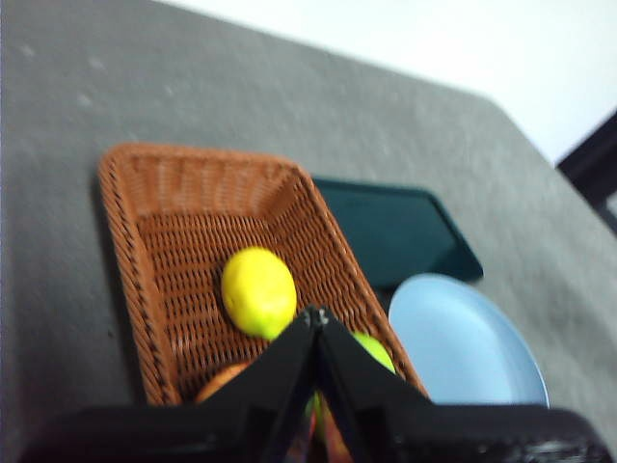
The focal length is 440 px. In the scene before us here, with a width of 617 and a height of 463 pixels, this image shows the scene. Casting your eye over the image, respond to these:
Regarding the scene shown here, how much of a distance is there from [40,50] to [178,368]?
378mm

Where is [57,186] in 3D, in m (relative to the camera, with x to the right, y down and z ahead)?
(-0.218, -0.038, 0.371)

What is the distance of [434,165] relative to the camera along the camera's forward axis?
0.74 meters

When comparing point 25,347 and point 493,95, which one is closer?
point 25,347

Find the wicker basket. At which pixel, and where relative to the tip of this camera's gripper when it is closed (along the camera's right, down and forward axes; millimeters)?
(146, 222), offset (-146, -35, 245)

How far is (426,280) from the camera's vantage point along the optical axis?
0.49 m

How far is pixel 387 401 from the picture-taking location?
0.08 meters

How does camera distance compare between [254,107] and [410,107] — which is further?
[410,107]

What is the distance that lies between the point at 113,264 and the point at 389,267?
0.966ft

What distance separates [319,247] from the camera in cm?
41.1

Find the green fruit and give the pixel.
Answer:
(371, 350)

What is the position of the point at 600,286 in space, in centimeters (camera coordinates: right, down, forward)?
(48.2, 9.3, 74.7)

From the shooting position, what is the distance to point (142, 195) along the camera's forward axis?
1.223 ft

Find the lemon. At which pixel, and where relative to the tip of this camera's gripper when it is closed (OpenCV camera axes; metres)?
[258, 292], offset (-0.042, 0.018, 0.193)

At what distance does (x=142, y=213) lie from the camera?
0.38 meters

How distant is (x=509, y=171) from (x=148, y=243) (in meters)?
0.75

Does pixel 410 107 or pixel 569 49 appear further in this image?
pixel 569 49

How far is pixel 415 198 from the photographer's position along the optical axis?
635 millimetres

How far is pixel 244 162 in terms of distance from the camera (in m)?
0.41

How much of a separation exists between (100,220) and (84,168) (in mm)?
60
